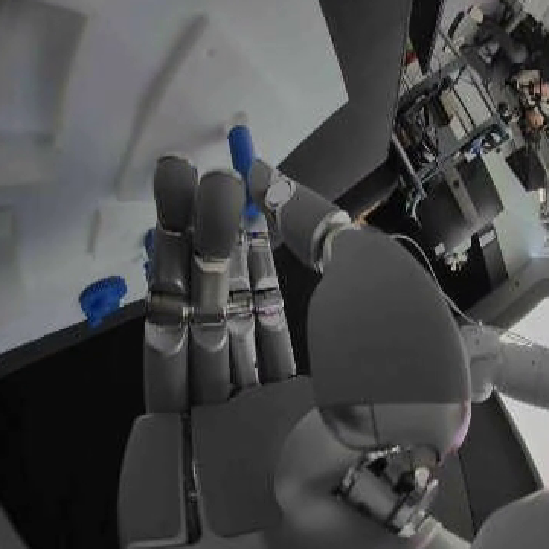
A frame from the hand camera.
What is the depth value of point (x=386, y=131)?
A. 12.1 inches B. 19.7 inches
A
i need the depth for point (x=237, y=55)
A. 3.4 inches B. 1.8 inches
A
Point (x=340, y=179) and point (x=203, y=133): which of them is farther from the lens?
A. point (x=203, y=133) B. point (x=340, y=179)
B
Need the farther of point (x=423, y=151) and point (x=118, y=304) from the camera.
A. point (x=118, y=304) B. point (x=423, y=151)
B
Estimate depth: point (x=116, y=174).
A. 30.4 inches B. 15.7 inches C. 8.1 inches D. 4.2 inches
D
